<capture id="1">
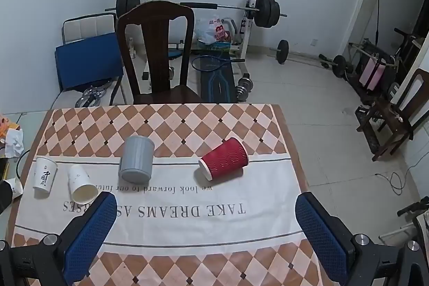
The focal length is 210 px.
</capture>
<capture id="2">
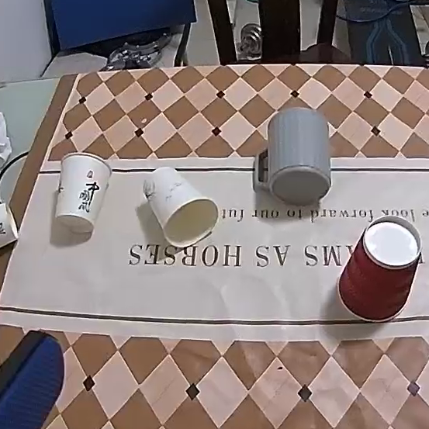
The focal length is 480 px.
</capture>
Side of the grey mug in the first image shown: left.
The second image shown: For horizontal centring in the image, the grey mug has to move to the left.
